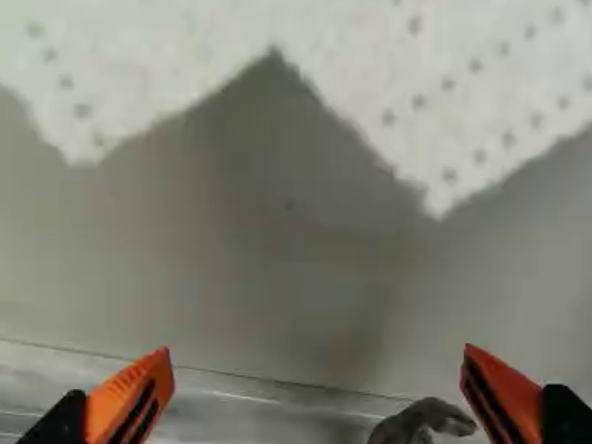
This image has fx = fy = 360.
What's the z-distance of the spot at pixel (527, 424) from the camera?
I'd say 4.4 inches.

Pick the farther one: the spot at pixel (150, 331) or the spot at pixel (211, 170).
The spot at pixel (150, 331) is the more distant one.

Find the distance between the spot at pixel (524, 319) and the camera.
About 11.5 inches from the camera.

Depth estimate for the spot at pixel (293, 279), please.
I'd estimate 11.8 inches.

